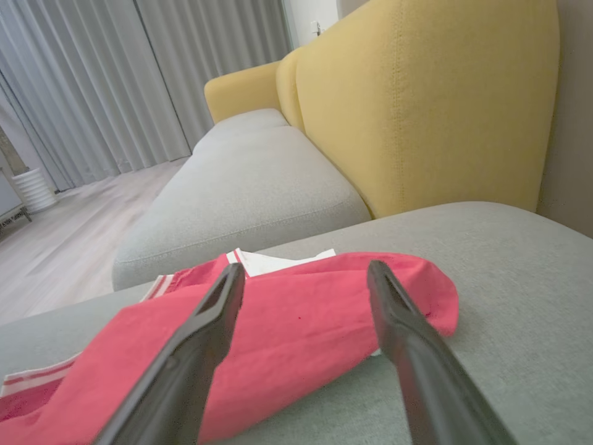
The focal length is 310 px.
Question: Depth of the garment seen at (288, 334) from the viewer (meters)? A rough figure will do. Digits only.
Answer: 0.20

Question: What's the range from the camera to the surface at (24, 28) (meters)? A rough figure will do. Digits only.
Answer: 2.96

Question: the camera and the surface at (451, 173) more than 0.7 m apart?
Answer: no

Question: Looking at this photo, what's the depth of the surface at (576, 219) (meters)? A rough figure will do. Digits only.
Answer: 0.52

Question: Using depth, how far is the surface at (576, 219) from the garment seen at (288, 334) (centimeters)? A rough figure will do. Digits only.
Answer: 60

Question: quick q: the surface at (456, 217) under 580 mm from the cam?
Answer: yes

